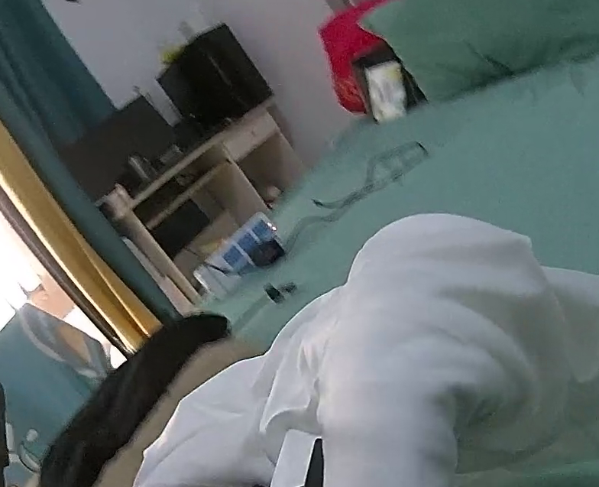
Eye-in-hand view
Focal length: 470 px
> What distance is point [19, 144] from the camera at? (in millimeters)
1496 millimeters
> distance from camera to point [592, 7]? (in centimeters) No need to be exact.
84 centimeters
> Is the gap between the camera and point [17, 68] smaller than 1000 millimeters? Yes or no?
no
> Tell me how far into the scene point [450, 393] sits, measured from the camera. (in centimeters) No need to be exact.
8 centimeters
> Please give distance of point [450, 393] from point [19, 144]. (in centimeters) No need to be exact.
182 centimeters
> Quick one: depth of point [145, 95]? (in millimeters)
2218 millimeters
